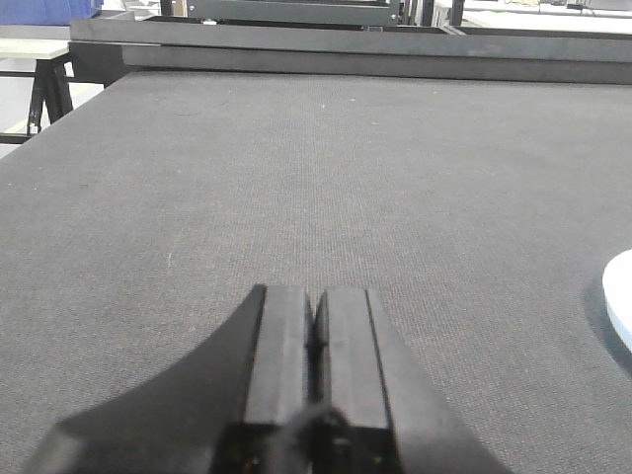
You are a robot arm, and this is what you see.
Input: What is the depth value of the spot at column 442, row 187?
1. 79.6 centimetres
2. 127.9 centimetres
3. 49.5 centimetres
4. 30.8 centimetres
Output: 3.
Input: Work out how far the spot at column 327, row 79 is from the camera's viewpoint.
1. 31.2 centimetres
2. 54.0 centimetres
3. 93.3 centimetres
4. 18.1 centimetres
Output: 3.
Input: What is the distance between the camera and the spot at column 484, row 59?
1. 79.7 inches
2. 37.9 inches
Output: 2.
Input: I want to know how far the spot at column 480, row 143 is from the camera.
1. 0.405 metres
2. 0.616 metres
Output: 2.
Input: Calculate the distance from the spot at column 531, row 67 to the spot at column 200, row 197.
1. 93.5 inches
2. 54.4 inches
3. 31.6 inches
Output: 3.
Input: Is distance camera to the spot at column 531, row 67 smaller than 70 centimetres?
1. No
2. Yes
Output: 1.
